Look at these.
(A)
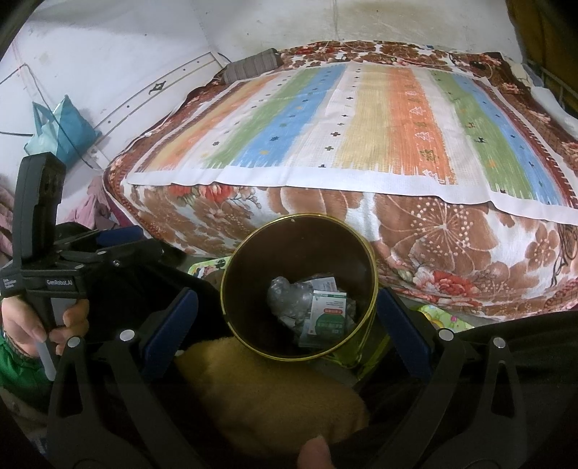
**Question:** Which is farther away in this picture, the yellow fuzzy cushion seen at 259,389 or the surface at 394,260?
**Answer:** surface at 394,260

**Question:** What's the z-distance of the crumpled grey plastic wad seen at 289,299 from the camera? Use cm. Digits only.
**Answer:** 45.1

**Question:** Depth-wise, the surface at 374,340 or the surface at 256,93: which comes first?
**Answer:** surface at 374,340

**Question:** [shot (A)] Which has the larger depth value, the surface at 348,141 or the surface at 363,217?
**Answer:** surface at 348,141

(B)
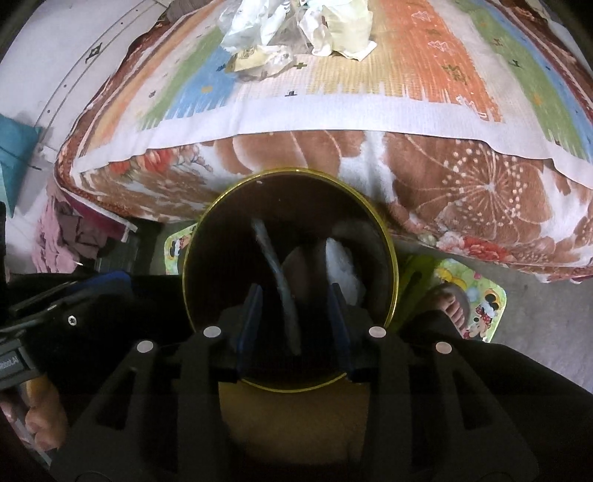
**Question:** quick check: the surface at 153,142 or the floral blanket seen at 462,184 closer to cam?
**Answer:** floral blanket seen at 462,184

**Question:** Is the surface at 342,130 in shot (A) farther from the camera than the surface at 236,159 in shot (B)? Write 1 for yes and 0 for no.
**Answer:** 1

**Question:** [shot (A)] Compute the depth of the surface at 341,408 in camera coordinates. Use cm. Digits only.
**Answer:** 21.8

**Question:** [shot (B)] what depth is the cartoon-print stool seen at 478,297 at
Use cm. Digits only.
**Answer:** 35.2

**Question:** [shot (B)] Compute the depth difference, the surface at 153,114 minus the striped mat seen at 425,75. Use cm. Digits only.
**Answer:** 12.7

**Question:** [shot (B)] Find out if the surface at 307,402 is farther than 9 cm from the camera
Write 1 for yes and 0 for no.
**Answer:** 1

